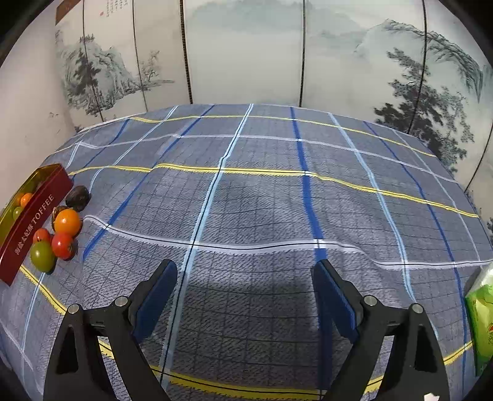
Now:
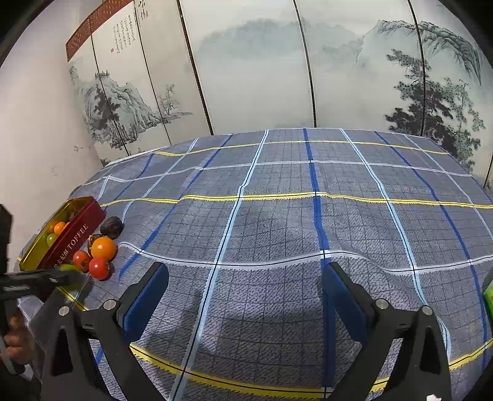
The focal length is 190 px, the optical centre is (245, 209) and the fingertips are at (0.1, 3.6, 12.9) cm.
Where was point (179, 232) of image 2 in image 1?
[150, 204]
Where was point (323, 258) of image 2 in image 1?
[317, 247]
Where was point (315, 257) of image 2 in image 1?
[308, 246]
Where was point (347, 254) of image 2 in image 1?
[341, 247]
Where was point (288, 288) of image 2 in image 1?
[277, 279]
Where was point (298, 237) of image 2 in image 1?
[287, 220]
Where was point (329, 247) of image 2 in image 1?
[323, 237]
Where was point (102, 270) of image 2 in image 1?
[65, 248]
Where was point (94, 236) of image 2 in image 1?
[58, 208]
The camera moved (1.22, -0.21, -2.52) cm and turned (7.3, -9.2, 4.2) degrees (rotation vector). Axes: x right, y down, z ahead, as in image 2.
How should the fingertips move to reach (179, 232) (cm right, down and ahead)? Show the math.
Same point in image 1: (150, 204)
Lens distortion: small
Without the rotation = (150, 204) rotated by (-7.3, 9.2, -4.2) degrees = (186, 233)
Parallax in x = 186 - 179 = 7 px, too small to triangulate
Depth ≈ 22.9 cm
Right of the camera ≈ -8.4 cm
Down from the camera ≈ 2.9 cm
From the fingertips = (right, down, depth) - fingertips = (-8.4, 2.9, 22.9) - (0.1, 3.6, 12.9) = (-8.5, -0.7, 10.0) cm
Between the fingers? no
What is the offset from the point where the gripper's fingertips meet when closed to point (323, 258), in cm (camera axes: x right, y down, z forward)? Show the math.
Same point in image 1: (317, 247)
Lens distortion: small
Without the rotation = (317, 247) rotated by (-7.3, 9.2, -4.2) degrees = (362, 270)
Parallax in x = 362 - 323 = 39 px
Pixels from centre = 362 - 245 = 117 px
Depth = (focal length · move right - pixels from centre · move ahead) / parallax = (190 · 1.22 - 117 · (-2.52)) / 39 = (231.8 - (-294.84)) / 39 = 526.64 / 39 = 13.5 cm
Right of the camera ≈ 6.0 cm
Down from the camera ≈ 3.8 cm
From the fingertips = (right, down, depth) - fingertips = (6.0, 3.8, 13.5) - (0.1, 3.6, 12.9) = (5.9, 0.2, 0.6) cm
Between the fingers? no
